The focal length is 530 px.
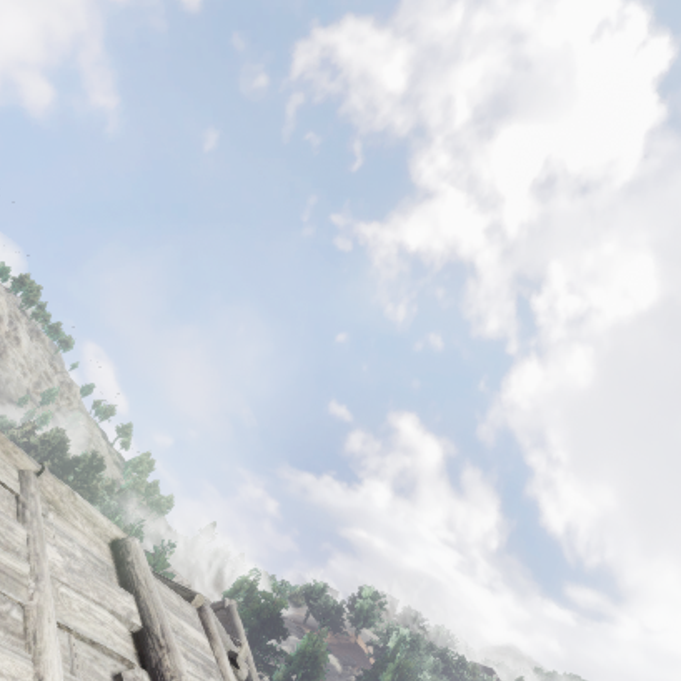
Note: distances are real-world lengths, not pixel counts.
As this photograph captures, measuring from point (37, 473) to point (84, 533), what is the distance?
117 centimetres

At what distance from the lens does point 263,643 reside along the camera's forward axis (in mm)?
41519

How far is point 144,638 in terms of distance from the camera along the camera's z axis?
23.2 feet

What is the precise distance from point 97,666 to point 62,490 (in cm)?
266

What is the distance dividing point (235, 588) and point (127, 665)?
6289 cm

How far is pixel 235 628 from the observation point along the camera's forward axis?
1975 cm

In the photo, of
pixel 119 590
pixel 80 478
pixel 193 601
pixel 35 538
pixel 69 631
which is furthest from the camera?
pixel 80 478

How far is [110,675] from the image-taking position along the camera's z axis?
6.06m

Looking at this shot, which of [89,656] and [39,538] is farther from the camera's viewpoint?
[39,538]

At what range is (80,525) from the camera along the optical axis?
310 inches

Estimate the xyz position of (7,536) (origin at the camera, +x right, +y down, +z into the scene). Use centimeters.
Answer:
(-373, 219, 593)

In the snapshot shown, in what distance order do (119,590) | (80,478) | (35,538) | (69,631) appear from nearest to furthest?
(69,631) < (35,538) < (119,590) < (80,478)

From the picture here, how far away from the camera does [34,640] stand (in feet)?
16.9

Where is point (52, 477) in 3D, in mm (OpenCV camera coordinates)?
(-4143, 1944, 7590)

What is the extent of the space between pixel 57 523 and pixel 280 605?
41050 mm

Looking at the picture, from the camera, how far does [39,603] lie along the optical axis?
5540 mm

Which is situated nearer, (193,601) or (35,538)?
(35,538)

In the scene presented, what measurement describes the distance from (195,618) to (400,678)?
1614 inches

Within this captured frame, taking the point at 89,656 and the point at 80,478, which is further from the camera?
the point at 80,478

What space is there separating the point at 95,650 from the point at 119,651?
365 mm

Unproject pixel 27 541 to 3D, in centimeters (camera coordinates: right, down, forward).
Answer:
(-366, 233, 619)

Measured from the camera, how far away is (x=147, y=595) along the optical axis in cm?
765

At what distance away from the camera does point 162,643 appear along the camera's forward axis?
704 centimetres
